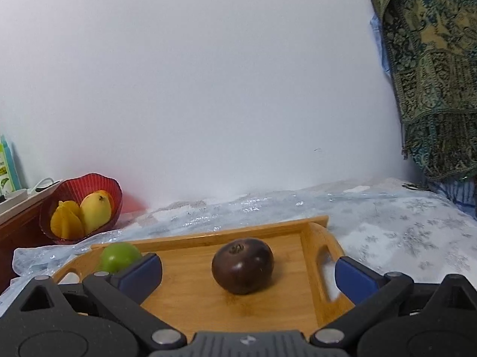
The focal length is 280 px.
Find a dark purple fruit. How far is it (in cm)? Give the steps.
Pixel: (243, 265)
Endpoints: (213, 276), (272, 256)
Apparent size = √((272 − 213)² + (276 − 256)²) = 62 px
Actual size ≈ 6.6 cm
Distance = focal length × actual size / apparent size = 280 × 6.6 / 62 = 29.8 cm
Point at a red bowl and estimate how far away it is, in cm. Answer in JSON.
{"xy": [74, 189], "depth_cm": 64.2}
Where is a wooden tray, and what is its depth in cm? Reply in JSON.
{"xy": [188, 299], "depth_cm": 29.0}
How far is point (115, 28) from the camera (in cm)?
58.4
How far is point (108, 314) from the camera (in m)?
0.066
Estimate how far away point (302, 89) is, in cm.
63.2
